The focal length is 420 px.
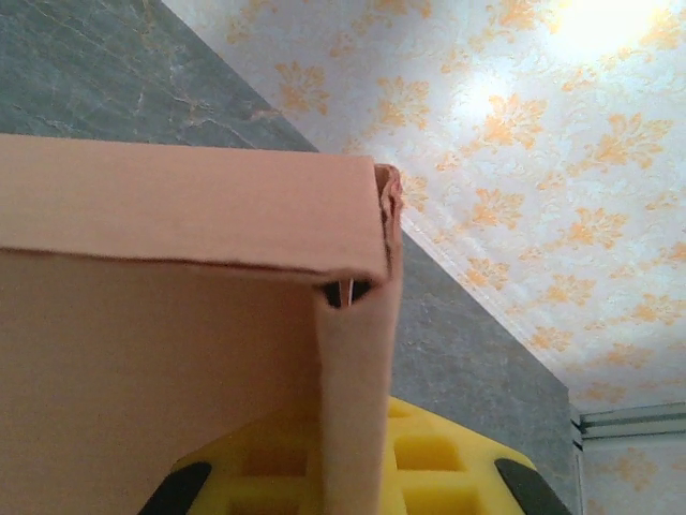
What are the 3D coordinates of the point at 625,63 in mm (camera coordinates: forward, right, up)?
(303, 203, 139)

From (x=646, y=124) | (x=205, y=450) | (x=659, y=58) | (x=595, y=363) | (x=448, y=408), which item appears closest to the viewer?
(x=205, y=450)

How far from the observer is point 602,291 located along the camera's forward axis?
18.14 inches

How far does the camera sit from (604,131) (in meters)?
0.340

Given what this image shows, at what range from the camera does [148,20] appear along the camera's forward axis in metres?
0.340

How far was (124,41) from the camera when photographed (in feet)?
1.040

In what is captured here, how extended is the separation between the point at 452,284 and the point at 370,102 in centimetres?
23.7

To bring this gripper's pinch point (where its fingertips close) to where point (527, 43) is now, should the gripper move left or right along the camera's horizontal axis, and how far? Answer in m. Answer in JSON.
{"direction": "right", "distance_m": 0.134}

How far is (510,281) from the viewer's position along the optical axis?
48.7 centimetres

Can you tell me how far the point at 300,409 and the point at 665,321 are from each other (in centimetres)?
53.5

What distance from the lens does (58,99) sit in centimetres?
26.7

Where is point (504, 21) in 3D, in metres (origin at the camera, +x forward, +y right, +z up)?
(0.304, 0.115, 0.170)

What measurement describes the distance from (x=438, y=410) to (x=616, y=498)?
0.372 metres

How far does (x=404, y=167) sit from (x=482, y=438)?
36.6 centimetres

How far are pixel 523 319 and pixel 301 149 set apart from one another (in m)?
0.345

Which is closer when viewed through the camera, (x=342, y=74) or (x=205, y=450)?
(x=205, y=450)

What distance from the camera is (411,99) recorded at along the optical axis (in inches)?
14.33

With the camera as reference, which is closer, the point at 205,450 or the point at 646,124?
the point at 205,450

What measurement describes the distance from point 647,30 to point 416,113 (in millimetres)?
171

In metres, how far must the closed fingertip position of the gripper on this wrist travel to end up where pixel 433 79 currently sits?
0.319

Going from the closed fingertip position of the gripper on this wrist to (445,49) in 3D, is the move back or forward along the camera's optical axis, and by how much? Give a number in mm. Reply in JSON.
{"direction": "forward", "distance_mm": 235}

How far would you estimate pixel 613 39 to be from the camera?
294 mm

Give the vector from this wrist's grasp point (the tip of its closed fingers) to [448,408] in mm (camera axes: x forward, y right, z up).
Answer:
(316, 99, -116)

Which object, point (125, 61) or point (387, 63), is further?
point (387, 63)

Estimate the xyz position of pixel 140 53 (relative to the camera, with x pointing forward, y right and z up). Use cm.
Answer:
(32.3, -16.0, 15.6)

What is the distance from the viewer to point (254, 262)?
52 millimetres

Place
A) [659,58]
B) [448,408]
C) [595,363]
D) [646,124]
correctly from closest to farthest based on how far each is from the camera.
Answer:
[659,58]
[646,124]
[448,408]
[595,363]
